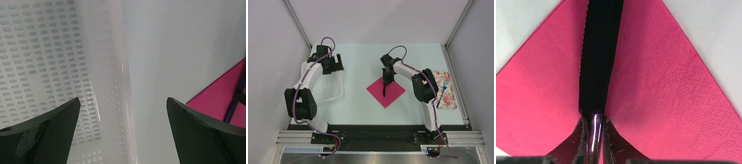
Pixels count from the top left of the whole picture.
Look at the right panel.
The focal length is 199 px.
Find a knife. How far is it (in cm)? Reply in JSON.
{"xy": [601, 52], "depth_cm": 11.7}
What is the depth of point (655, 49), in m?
0.113
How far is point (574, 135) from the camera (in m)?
0.107
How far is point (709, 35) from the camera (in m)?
0.103
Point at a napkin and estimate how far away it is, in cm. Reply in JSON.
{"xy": [535, 98], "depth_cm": 15.4}
